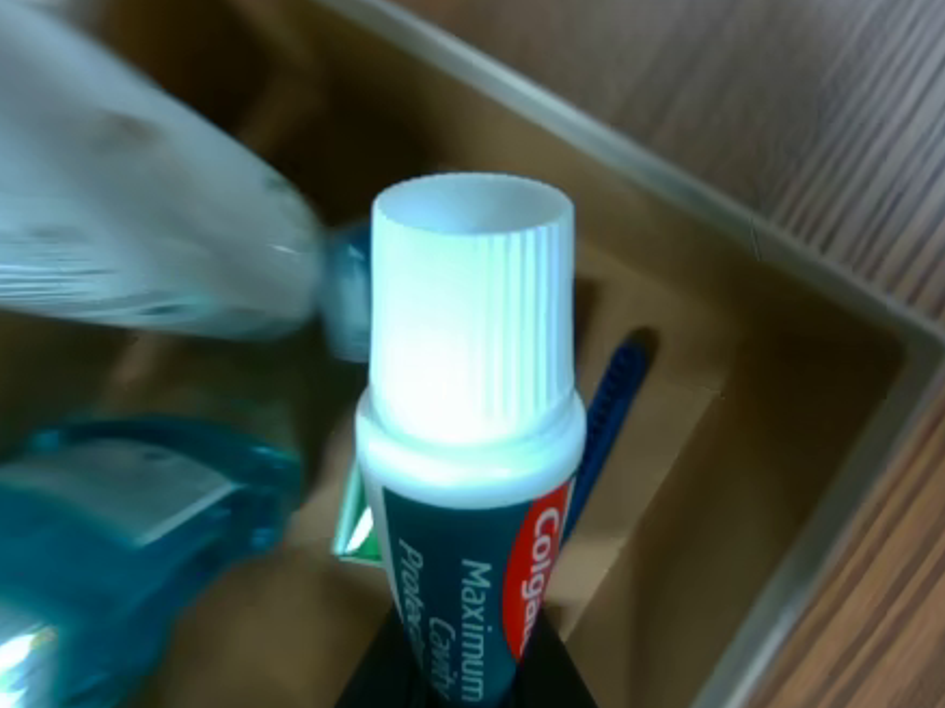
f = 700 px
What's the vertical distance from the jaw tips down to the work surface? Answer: To bring its tips level with the work surface, the hand must descend 14.3 cm.
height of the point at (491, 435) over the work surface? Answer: Relative to the work surface, the height of the point at (491, 435) is 18.0 cm.
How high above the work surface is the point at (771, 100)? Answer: The point at (771, 100) is 0.0 cm above the work surface.
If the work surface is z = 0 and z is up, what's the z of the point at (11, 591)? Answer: Measured up from the work surface, the point at (11, 591) is at 12.6 cm.
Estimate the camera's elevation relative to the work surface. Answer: The lens's height over the work surface is 23.6 cm.
